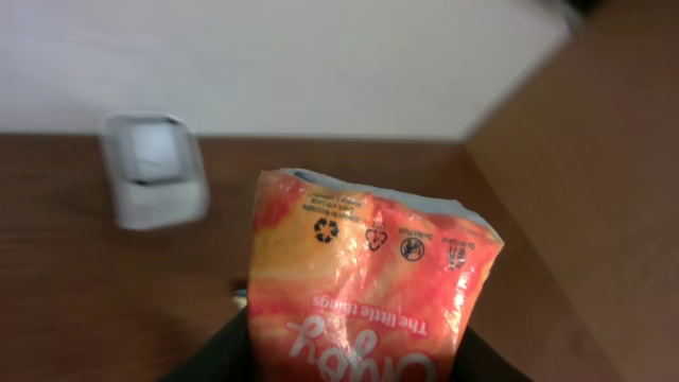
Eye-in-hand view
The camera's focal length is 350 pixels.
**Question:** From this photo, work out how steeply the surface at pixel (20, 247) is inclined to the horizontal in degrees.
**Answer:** 0

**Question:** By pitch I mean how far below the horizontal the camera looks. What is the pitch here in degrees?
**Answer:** 44

